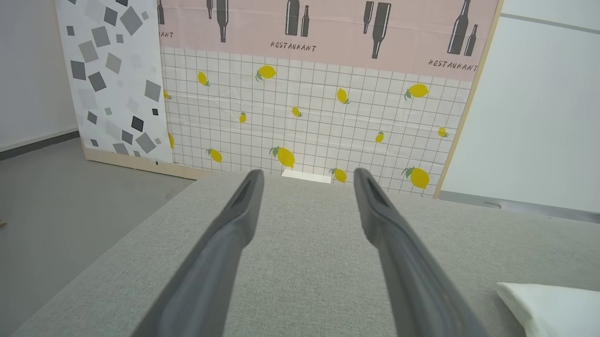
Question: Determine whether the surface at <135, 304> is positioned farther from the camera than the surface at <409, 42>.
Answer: Nope.

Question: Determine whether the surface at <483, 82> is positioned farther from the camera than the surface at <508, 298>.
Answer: Yep.

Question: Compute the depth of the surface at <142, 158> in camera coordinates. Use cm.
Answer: 120.6

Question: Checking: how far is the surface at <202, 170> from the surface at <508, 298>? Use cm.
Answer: 117.3

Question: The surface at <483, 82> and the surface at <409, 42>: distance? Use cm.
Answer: 42.0

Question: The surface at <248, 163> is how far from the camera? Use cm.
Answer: 110.9

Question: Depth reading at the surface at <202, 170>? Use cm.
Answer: 116.4

